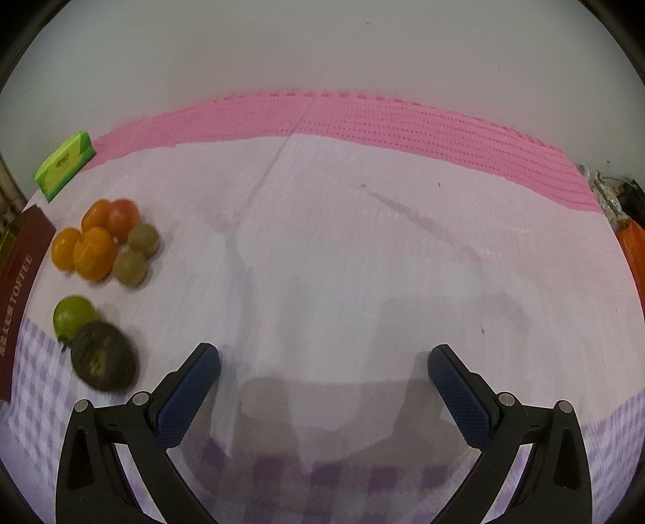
[request] Could you estimate how far the point at (x=528, y=298) is from the camera?
[reply] Around 12.9 cm.
[request] Could you estimate how far the point at (x=321, y=310) is from the camera?
[reply] Around 12.8 cm.
[request] Could you estimate how far the point at (x=381, y=193) is from the camera?
[reply] Around 17.5 cm.
[request] Could you estimate how far the point at (x=353, y=353) is from the camera?
[reply] Around 11.6 cm.
[request] Could you estimate how far the point at (x=420, y=222) is from the camera?
[reply] Around 16.2 cm.
[request] Could you estimate how far the point at (x=523, y=312) is from the camera?
[reply] Around 12.4 cm.
